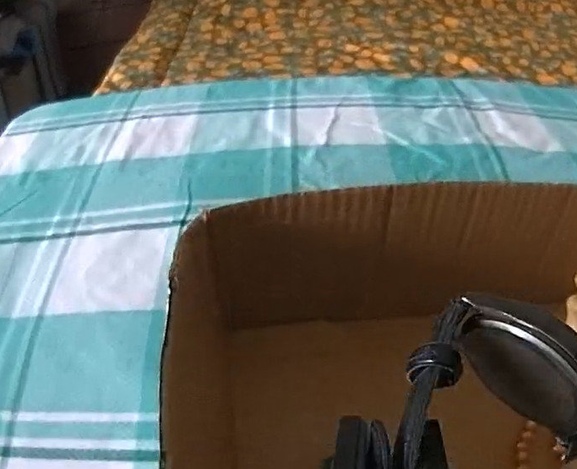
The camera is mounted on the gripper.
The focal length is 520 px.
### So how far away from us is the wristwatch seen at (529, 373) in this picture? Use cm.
Around 11.0 cm.

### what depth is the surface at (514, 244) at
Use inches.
10.3 in.

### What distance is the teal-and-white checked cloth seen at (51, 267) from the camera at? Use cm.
I'd say 34.5 cm.

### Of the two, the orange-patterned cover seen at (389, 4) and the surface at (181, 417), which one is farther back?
The orange-patterned cover seen at (389, 4) is more distant.

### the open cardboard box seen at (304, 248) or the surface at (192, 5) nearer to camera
I'd say the open cardboard box seen at (304, 248).

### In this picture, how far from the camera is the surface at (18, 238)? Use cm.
The surface at (18, 238) sits about 37.2 cm away.

